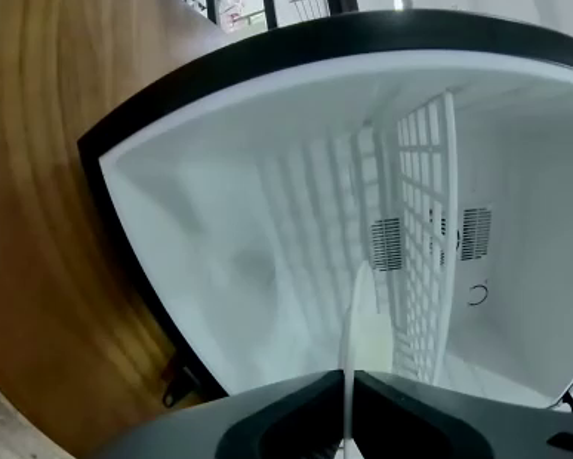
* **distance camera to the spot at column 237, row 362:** 0.256 metres
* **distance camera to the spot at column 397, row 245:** 0.319 metres
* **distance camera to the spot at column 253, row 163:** 0.329 metres
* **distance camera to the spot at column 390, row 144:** 0.273 metres
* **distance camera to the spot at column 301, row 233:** 0.352 metres
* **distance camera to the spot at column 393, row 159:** 0.279 metres
